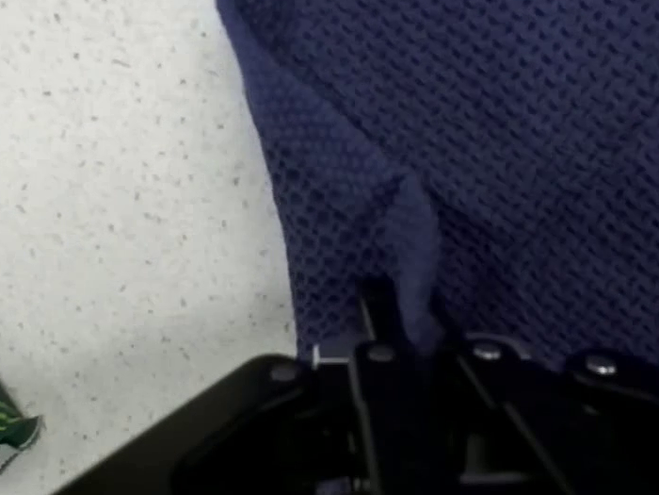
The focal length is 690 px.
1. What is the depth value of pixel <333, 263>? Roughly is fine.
19 centimeters or so.
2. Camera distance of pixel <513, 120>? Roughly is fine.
Approximately 19 centimeters.
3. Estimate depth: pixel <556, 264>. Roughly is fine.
Roughly 19 centimeters from the viewpoint.
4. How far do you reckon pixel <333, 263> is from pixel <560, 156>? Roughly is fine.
Roughly 6 centimeters.
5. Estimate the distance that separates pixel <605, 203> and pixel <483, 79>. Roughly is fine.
Somewhere around 4 centimeters.
